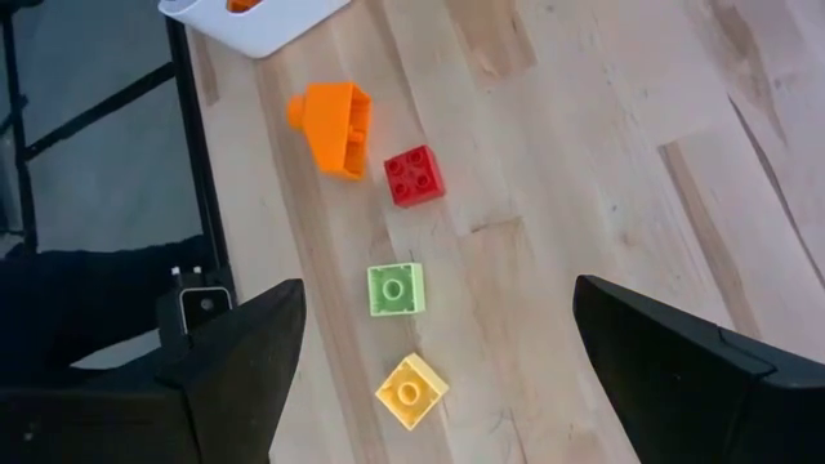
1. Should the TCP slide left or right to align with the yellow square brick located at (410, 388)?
Left.
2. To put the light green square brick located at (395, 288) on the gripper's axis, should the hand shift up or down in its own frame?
Down.
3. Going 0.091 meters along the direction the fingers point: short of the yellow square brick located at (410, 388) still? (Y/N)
Y.
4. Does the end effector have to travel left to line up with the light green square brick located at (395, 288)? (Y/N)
Y.
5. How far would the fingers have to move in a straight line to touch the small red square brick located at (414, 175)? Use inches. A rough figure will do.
Around 7 inches.
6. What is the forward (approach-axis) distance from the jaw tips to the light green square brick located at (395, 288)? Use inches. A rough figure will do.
Around 6 inches.
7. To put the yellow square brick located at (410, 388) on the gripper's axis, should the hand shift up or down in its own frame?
Down.
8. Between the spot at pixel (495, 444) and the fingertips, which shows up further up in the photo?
The fingertips.
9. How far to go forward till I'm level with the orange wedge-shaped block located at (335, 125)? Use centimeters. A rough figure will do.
Around 20 centimeters.
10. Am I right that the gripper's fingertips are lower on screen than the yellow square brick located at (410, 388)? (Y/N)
N.
